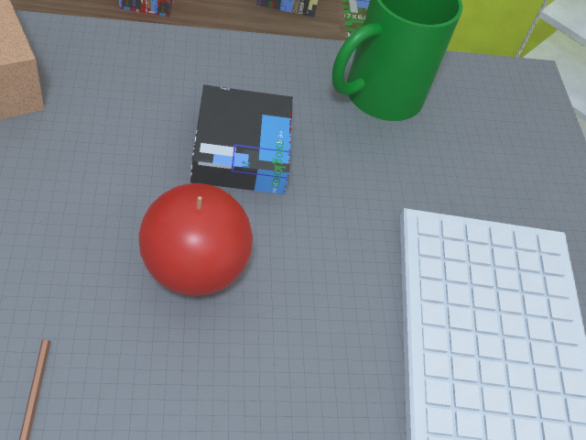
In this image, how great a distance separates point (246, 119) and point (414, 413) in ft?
0.834

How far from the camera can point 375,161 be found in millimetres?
593

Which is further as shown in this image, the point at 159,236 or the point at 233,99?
the point at 233,99

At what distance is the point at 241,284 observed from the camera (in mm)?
503

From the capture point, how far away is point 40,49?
24.04 inches

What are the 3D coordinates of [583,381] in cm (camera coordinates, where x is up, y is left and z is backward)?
(-10.8, -19.4, -48.0)

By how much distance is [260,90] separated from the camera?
2.042 ft

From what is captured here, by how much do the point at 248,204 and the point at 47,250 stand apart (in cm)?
14.9

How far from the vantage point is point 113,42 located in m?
0.629

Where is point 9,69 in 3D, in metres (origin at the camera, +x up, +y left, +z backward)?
(0.110, 0.207, -0.525)

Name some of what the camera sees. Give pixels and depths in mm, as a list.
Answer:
- mug (396, 56): 570 mm
- box (243, 140): 547 mm

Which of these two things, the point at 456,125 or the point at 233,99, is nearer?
the point at 233,99

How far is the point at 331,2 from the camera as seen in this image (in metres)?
1.491

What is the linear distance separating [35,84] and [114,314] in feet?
0.645

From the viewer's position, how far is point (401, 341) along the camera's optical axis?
49.6cm

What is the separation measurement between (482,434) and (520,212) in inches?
8.18

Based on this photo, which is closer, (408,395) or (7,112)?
(408,395)

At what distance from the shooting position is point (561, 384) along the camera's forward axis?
0.480 metres
